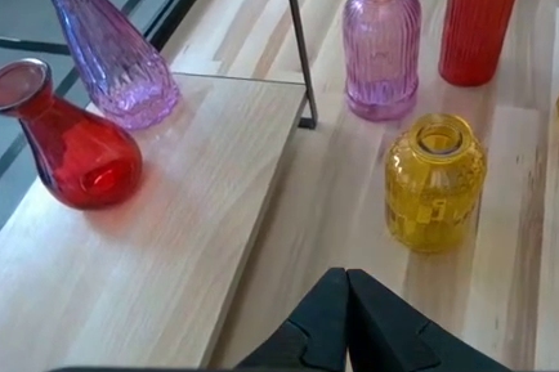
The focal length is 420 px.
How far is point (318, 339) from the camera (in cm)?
6.7
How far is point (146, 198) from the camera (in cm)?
31.0
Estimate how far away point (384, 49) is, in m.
0.318
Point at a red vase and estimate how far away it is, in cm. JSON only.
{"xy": [86, 152], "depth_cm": 27.7}
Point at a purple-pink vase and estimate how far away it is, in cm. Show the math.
Location: (381, 10)
Edges: (344, 50), (417, 50)
Apparent size = 417 - 344 = 73 px
Real size ~ 5.7 cm
Distance from the camera = focal length * real size / apparent size = 420 * 5.7 / 73 = 32.8 cm
